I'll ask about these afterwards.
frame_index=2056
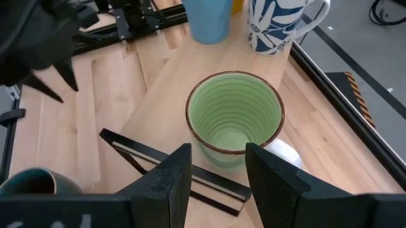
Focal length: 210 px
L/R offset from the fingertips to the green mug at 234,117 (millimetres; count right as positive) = 30
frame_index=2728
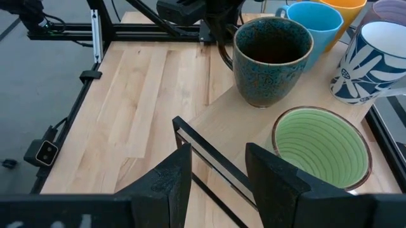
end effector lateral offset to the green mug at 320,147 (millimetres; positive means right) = 122
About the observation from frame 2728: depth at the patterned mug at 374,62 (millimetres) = 271
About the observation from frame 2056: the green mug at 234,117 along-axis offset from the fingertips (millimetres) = 137
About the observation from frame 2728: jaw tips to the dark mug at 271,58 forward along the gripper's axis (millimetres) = 239
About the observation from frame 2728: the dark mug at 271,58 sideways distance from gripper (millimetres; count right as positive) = 101
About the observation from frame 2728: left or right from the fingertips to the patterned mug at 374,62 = right
